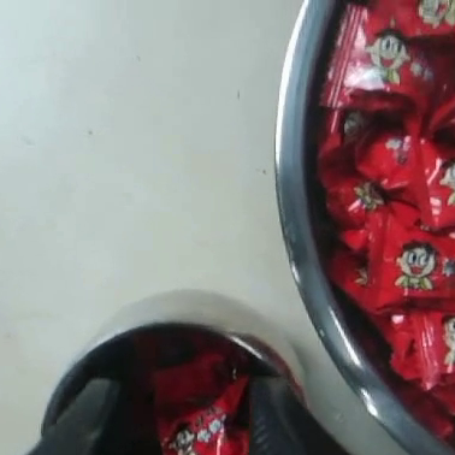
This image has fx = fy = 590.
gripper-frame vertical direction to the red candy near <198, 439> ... down
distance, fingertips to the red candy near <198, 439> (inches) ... 2.7
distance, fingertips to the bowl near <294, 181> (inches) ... 3.4
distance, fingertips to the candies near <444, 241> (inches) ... 4.1
